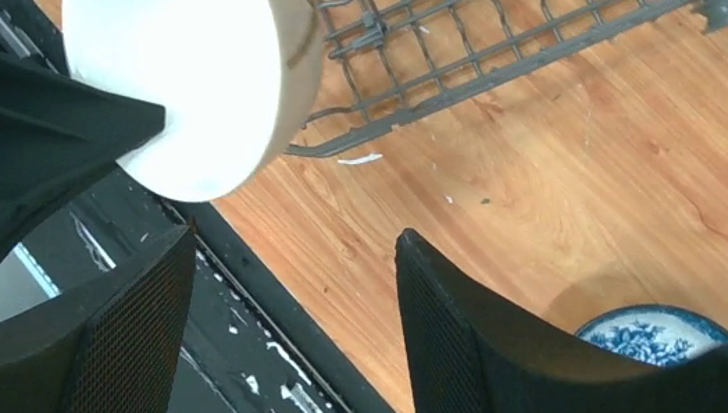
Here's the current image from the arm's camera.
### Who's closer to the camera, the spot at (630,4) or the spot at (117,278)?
spot at (117,278)

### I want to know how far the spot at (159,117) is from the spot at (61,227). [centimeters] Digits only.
29

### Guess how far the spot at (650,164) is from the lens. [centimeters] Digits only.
42

